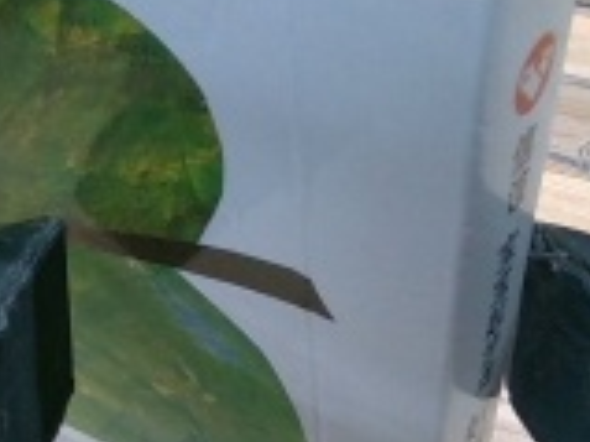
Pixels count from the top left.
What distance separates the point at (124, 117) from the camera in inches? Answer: 3.3
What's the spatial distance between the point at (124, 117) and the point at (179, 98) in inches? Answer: 0.3
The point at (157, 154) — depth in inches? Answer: 3.3
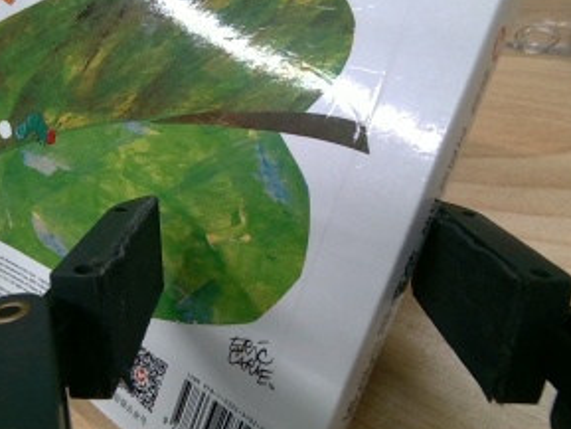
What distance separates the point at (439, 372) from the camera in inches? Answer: 4.6
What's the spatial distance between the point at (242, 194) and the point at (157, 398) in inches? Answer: 2.0
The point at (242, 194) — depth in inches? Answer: 3.4
